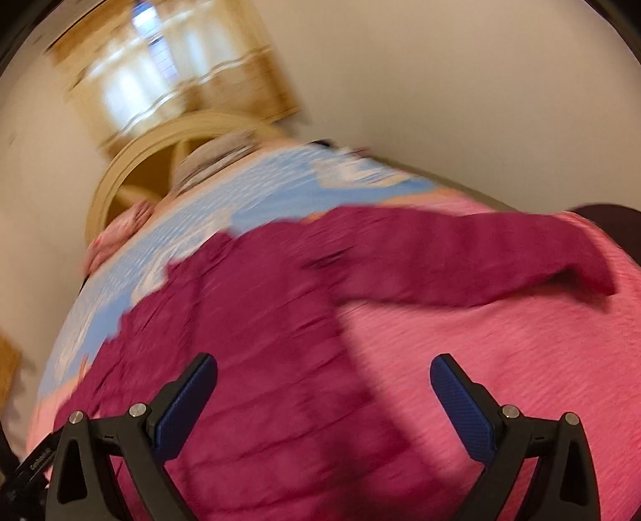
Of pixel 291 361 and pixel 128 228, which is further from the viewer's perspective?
pixel 128 228

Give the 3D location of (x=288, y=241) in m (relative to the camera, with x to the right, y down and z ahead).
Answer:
(-0.042, -0.026, 0.338)

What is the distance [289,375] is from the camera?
0.194 meters

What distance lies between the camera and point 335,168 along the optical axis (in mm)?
621

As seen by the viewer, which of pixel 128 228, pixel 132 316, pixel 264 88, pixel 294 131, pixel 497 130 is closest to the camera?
pixel 132 316

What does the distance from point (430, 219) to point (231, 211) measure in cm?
53.1

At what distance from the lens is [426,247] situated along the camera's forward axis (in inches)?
8.94

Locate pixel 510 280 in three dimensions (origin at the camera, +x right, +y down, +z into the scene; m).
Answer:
(0.160, 0.014, 0.172)

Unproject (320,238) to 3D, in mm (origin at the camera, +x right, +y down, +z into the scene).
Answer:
(0, -26, 302)

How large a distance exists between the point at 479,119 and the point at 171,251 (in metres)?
1.316

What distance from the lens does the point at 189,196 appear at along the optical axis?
1.116 metres

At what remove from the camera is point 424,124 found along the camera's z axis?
4.078 feet

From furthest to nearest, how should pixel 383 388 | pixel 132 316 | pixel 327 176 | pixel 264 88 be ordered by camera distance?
pixel 264 88 > pixel 327 176 > pixel 132 316 > pixel 383 388

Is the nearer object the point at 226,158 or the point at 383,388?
the point at 383,388

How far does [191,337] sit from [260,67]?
178.3 cm

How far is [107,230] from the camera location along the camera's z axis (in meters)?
1.078

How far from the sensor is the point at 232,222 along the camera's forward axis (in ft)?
1.891

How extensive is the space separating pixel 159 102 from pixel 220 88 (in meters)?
0.436

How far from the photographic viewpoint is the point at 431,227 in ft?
0.778

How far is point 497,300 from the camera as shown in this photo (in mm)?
181

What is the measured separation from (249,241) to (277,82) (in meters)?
1.584

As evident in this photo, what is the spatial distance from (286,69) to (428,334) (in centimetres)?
193.5

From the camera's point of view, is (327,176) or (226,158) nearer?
(327,176)
